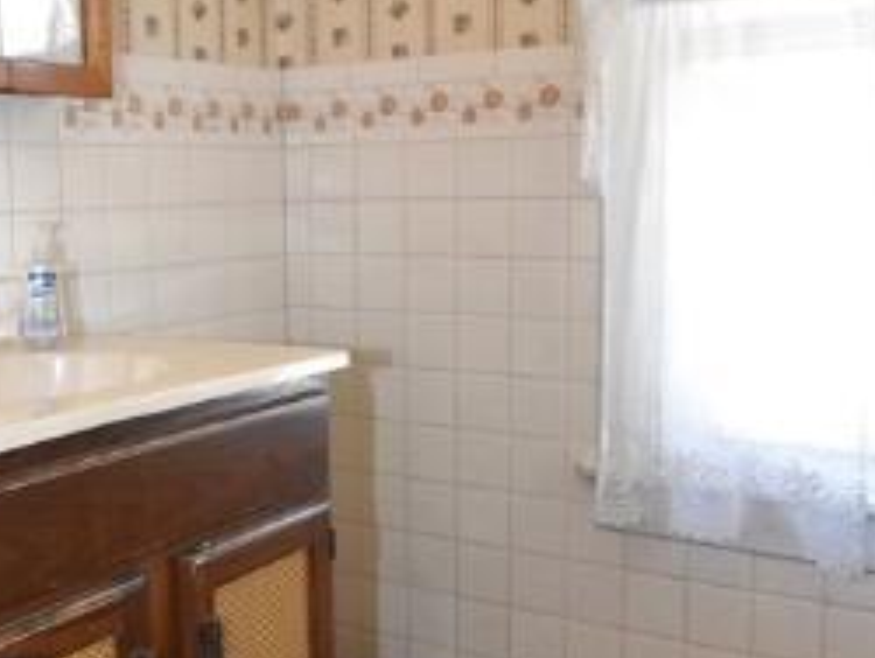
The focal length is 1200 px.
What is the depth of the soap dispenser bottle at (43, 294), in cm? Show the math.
Endpoints: (43, 228), (42, 347)
Physical span ≈ 20.6 cm
Apparent span = sqrt((43 - 42)^2 + (347 - 228)^2) = 119 px
Depth = focal length * physical span / apparent span = 1200 * 20.6 / 119 = 207.7 cm
